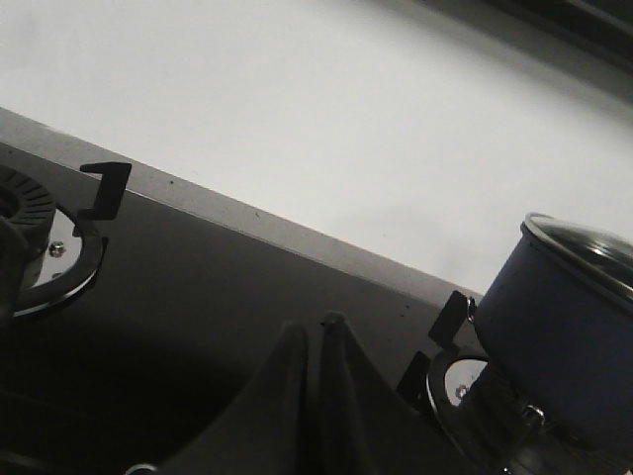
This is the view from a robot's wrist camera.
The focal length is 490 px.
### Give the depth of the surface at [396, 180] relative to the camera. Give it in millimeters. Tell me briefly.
The surface at [396, 180] sits about 571 millimetres away.

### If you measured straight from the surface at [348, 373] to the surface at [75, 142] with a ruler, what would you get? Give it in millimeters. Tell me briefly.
I'd say 535 millimetres.

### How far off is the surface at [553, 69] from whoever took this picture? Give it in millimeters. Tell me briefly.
Around 529 millimetres.

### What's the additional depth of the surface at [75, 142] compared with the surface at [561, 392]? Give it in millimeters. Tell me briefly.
251 millimetres, approximately.

